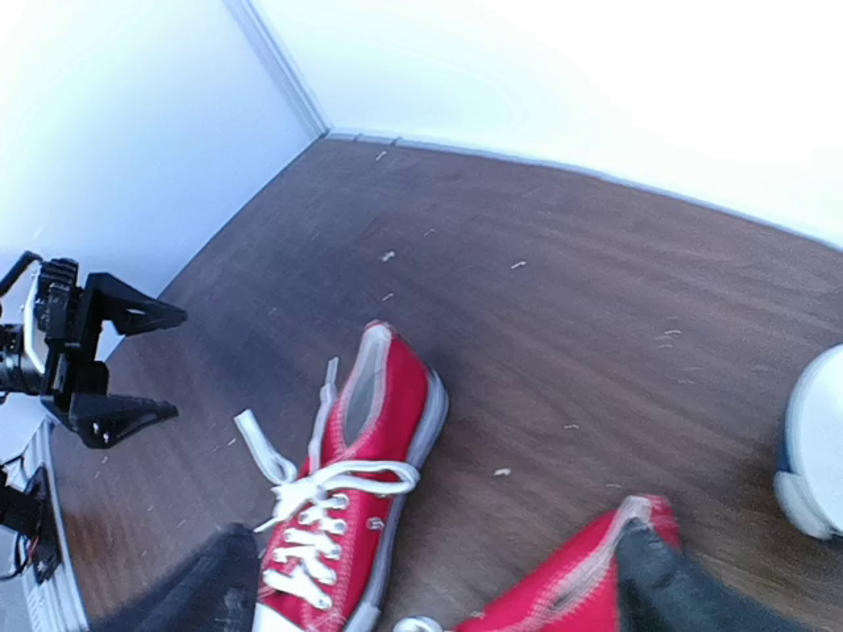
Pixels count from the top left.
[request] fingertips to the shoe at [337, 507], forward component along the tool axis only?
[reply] 11.7 cm
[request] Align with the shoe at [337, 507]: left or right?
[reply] Left
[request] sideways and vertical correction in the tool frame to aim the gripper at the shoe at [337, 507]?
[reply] 5.6 cm to the left, 11.9 cm down
